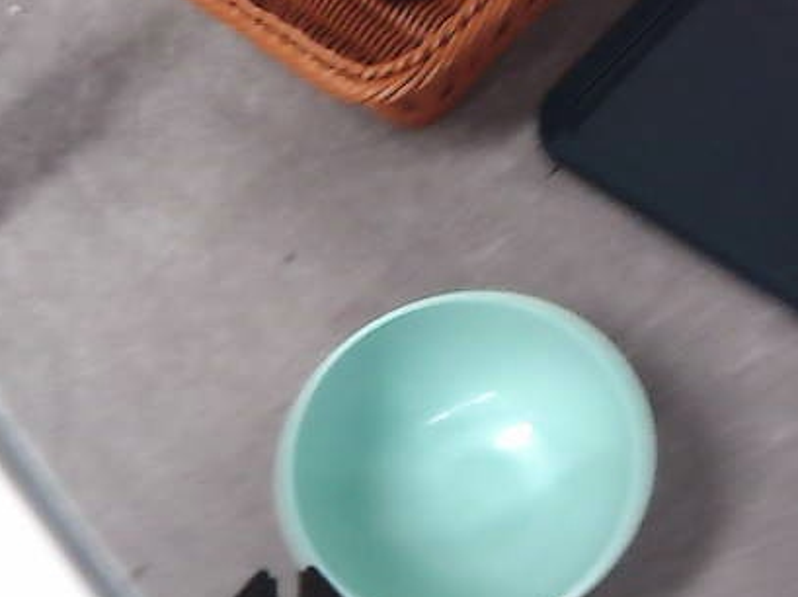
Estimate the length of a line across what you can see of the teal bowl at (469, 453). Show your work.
True size ≈ 11.9 cm
Edge pixels: (337, 350), (600, 576)
Size in the image = √((600 − 337)² + (576 − 350)²) = 347 px
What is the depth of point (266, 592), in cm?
11.3
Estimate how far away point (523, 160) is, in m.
0.389
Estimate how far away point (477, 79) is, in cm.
41.1
